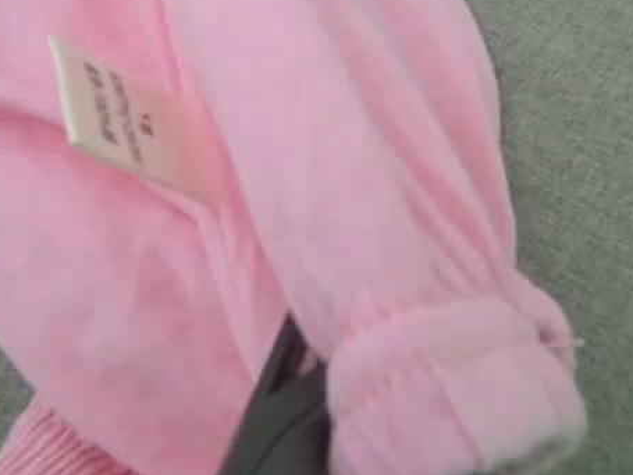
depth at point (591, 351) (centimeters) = 14
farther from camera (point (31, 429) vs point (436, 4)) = point (436, 4)
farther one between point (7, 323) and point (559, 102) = point (559, 102)
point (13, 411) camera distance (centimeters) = 15
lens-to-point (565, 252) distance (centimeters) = 15
